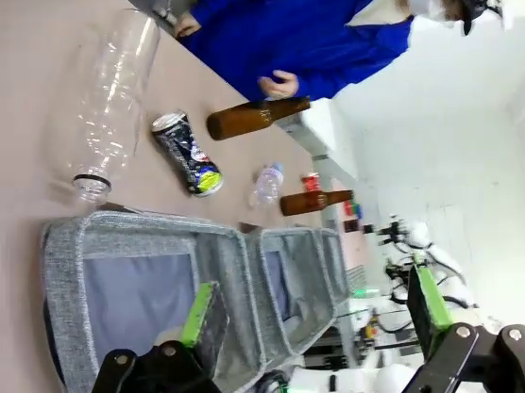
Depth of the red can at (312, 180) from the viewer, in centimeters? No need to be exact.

Its depth is about 111 cm.

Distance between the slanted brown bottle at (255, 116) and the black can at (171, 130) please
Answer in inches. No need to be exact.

Approximately 7 in.

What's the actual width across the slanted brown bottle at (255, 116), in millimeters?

50 mm, roughly.

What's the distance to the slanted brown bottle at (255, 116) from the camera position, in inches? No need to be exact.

I'd say 23 in.

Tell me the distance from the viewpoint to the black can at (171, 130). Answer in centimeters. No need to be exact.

Maybe 43 cm.

